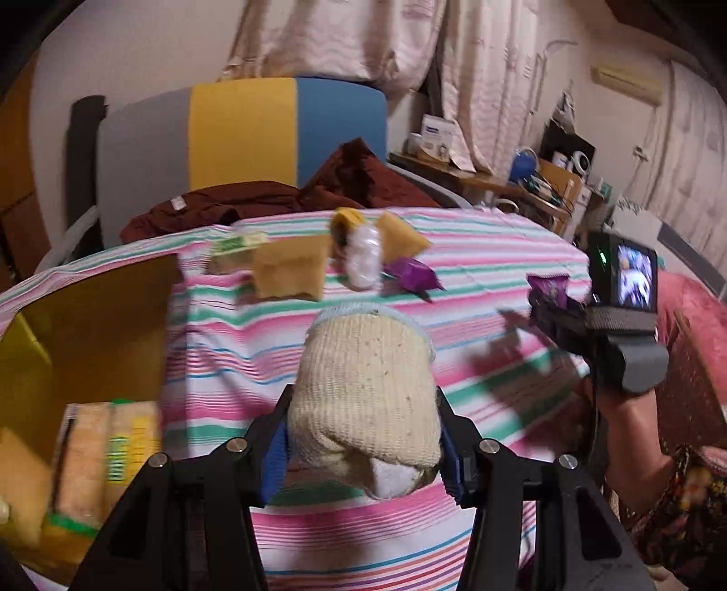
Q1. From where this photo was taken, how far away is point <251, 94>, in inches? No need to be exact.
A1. Depth: 26 in.

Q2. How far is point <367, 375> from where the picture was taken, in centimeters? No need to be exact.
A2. About 9 cm.

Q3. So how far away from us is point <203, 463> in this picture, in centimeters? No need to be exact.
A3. Close to 7 cm.

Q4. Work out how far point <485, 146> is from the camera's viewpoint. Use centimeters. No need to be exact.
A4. I'd say 128 cm.

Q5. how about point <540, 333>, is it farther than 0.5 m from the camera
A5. no

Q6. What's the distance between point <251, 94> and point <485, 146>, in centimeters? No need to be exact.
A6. About 128 cm, straight-line.

